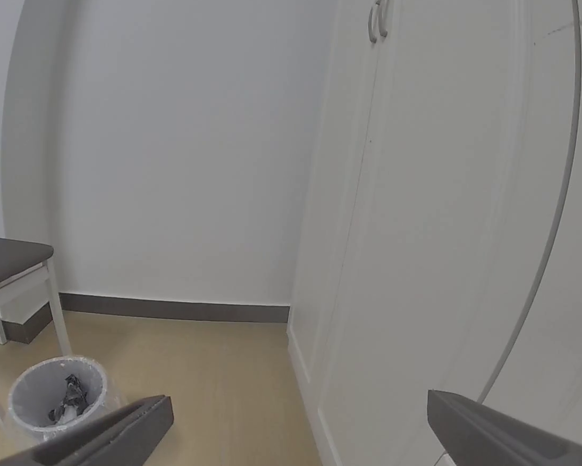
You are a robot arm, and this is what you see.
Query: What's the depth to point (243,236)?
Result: Approx. 1146mm
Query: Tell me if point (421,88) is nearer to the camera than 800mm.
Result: Yep
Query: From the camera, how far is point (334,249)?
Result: Approx. 634mm
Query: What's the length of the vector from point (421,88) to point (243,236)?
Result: Approx. 909mm
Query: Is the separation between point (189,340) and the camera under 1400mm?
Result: Yep
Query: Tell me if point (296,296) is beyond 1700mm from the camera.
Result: Nope
